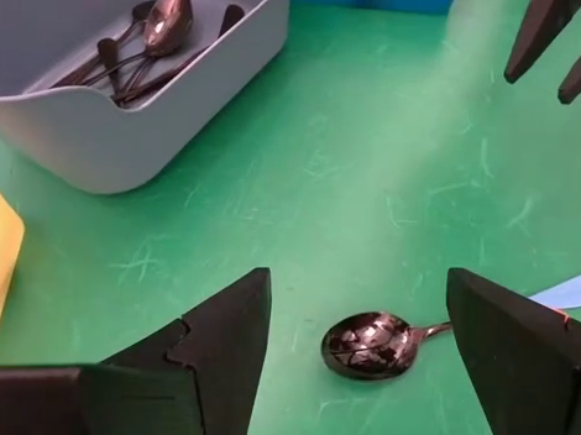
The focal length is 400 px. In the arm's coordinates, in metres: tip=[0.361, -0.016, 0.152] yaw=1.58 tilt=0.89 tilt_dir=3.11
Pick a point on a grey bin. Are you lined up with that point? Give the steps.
Grey bin: pixel (10, 38)
Where the gripper would land if lowered straight down: (333, 369)
Offset right in the picture ≈ -0.249 m
Offset up in the picture ≈ 0.238 m
Picture right, in the arm's axes = (cos(yaw), sin(yaw)) = (cos(1.58), sin(1.58)) = (-0.009, 1.000)
Picture up, in the arm's axes = (-sin(yaw), cos(yaw)) = (-1.000, -0.009)
Move = offset right · picture right + offset up · picture up = -0.249 · (-0.009, 1.000) + 0.238 · (-1.000, -0.009) = (-0.236, -0.251) m
Goal = tip + move = (0.361, -0.016) + (-0.236, -0.251) = (0.125, -0.267) m
Length of the move = √((-0.236)² + (-0.251)²) = 0.345 m
Lined up (within 0.02 m)? 0.345 ≥ 0.02, so no
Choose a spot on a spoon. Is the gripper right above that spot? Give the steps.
Spoon: pixel (372, 342)
Where the gripper would land if lowered straight down: (333, 369)
Offset right in the picture ≈ 0.021 m
Offset up in the picture ≈ 0.013 m
Picture right, in the arm's axes = (cos(yaw), sin(yaw)) = (cos(1.58), sin(1.58)) = (-0.009, 1.000)
Picture up, in the arm's axes = (-sin(yaw), cos(yaw)) = (-1.000, -0.009)
Move = offset right · picture right + offset up · picture up = 0.021 · (-0.009, 1.000) + 0.013 · (-1.000, -0.009) = (-0.013, 0.021) m
Goal = tip + move = (0.361, -0.016) + (-0.013, 0.021) = (0.348, 0.005) m
Length of the move = √((-0.013)² + 0.021²) = 0.025 m
Lined up (within 0.02 m)? 0.025 ≥ 0.02, so no
